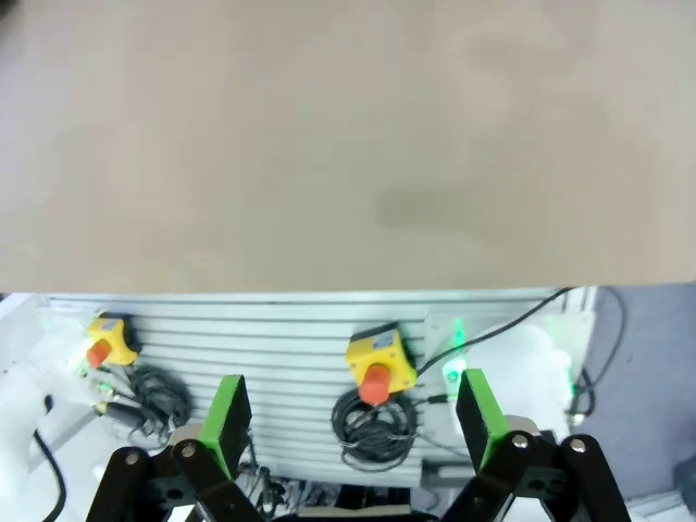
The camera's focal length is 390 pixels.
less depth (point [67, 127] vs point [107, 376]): point [67, 127]
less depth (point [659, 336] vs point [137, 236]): point [137, 236]
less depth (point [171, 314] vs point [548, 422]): point [548, 422]
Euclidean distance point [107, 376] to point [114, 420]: 0.195 m
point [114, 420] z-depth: 0.762 m
